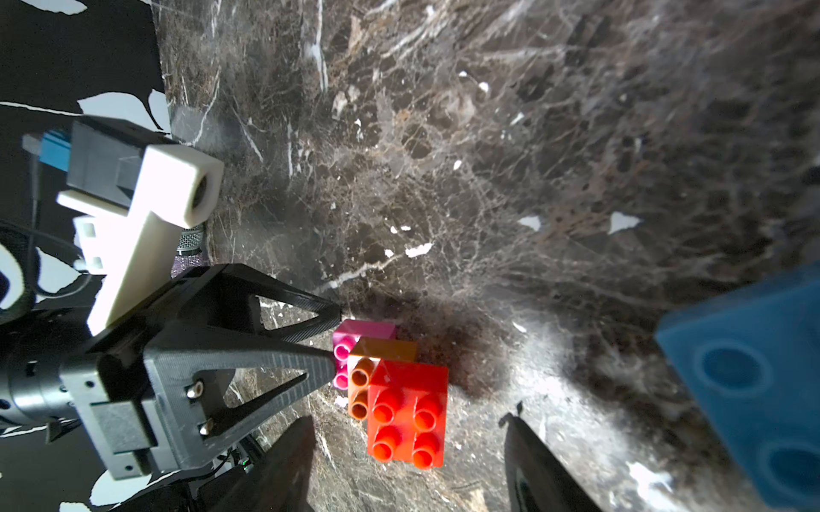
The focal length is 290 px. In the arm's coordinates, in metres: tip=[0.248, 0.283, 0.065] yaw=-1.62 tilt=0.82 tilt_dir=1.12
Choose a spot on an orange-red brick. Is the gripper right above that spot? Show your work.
Orange-red brick: at (408, 412)
Going straight down, the gripper lands at: (488, 366)
Error right in the picture: about -0.015 m
Error up in the picture: about -0.011 m
Picture right, in the arm's axes = (cos(yaw), sin(yaw)) = (cos(-1.62), sin(-1.62)) = (-0.049, -0.999)
Picture up, in the arm's axes = (-sin(yaw), cos(yaw)) = (0.999, -0.049)
Move = error right * picture right + error up * picture up = -0.015 * (-0.049, -0.999) + (-0.011) * (0.999, -0.049) = (-0.010, 0.016) m
Target = tip + move = (0.248, 0.283) + (-0.010, 0.016) = (0.238, 0.299) m
Length of the move = sqrt((-0.010)^2 + 0.016^2) = 0.019 m
Lined up (within 0.02 m)? 0.019 < 0.02, so yes
